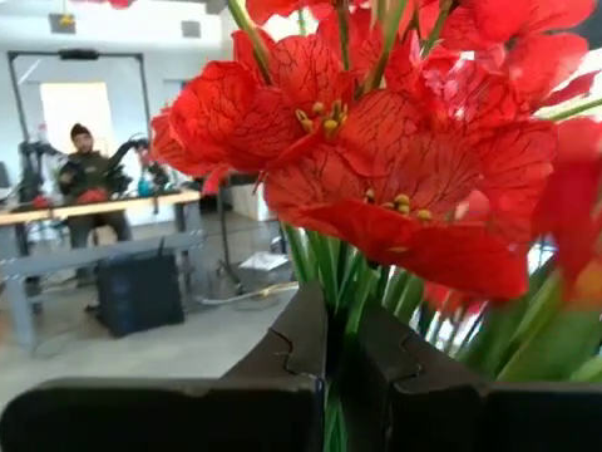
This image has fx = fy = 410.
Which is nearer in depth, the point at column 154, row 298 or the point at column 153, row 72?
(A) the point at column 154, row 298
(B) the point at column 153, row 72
A

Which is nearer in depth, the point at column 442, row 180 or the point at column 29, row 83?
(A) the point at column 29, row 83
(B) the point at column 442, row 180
B

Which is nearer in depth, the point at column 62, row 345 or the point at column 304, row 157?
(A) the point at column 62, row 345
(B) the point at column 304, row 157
B

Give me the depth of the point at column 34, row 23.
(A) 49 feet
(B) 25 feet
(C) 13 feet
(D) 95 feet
C

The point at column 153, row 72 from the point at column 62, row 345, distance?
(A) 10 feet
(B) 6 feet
A

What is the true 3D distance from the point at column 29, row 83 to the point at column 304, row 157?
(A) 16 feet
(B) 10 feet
A

